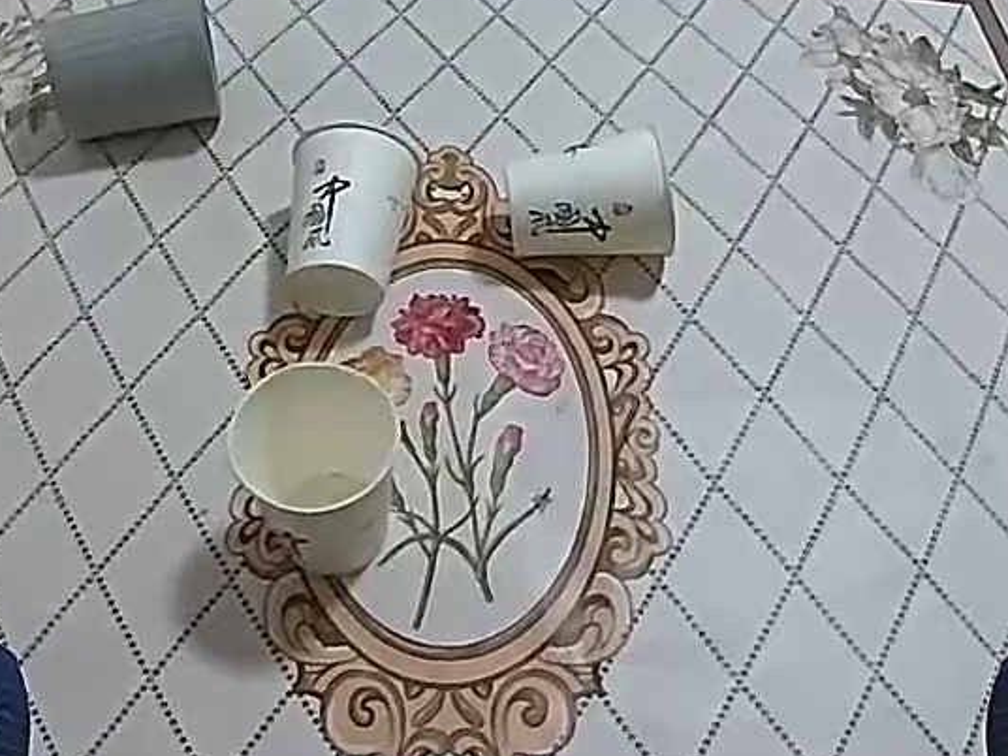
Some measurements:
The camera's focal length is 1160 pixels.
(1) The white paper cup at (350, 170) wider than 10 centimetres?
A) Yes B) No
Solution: B
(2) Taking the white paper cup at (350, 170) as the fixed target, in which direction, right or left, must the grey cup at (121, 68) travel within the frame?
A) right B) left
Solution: A
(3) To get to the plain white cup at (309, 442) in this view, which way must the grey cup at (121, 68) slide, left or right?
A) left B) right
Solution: B
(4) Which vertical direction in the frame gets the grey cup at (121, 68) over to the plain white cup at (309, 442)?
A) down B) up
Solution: A
